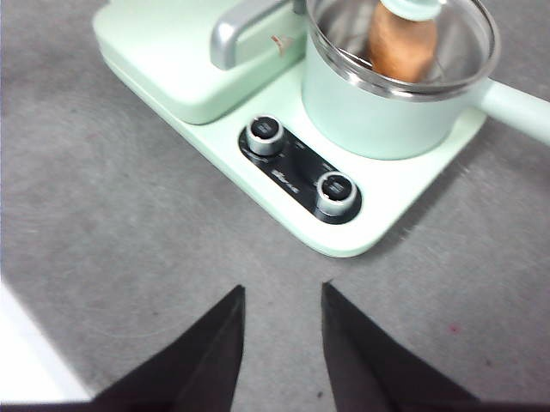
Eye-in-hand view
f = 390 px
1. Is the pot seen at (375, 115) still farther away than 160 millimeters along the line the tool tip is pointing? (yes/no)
Yes
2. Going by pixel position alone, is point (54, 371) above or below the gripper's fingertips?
In the image, point (54, 371) is below the gripper's fingertips.
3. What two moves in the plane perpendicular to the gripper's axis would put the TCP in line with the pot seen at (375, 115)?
It's 74 millimeters to the right and 26 millimeters up.
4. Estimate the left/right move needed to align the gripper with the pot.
That's 74 millimeters to the right.
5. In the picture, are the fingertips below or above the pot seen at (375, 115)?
The fingertips appear below the pot seen at (375, 115) in the picture.
